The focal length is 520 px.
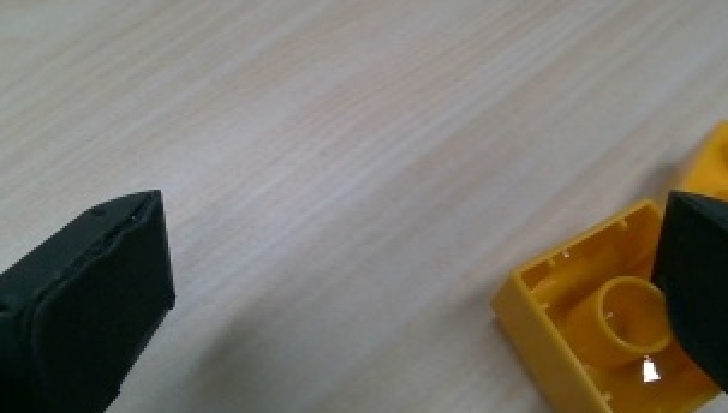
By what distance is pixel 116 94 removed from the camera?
0.452 feet

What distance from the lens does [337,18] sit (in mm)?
149

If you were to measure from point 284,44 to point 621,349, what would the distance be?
0.11 meters

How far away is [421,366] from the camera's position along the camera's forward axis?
10.7 centimetres

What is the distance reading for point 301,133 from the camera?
0.13 m

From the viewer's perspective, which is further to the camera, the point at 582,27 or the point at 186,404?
the point at 582,27

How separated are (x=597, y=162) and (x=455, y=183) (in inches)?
1.41

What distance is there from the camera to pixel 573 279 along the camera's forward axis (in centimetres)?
10.3

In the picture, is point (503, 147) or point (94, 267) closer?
point (94, 267)

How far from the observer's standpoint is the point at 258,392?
0.10 meters

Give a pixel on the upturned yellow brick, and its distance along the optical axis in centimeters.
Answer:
[601, 342], 9.0 centimeters

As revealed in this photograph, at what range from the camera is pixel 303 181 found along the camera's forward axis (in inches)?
4.95

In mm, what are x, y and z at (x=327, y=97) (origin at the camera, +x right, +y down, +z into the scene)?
(-10, -29, 137)

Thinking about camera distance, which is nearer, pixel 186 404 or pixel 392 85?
pixel 186 404

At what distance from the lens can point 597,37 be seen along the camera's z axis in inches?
5.71

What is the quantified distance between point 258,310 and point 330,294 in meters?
0.02

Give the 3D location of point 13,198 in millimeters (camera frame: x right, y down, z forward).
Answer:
(-84, -2, 125)

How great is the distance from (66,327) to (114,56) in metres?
0.10
